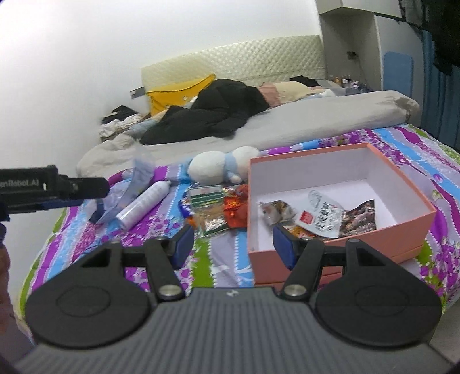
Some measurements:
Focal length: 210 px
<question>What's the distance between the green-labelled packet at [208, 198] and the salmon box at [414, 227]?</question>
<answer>48.1 cm.</answer>
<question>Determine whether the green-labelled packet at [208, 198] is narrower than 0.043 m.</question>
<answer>No.</answer>
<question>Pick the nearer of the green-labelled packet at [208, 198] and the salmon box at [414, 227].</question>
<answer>The salmon box.</answer>
